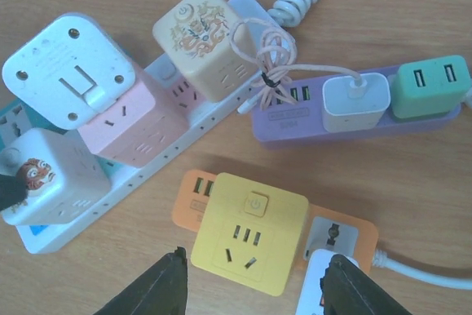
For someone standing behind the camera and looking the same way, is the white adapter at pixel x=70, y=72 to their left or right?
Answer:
left
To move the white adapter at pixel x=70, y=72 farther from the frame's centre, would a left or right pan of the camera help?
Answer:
right
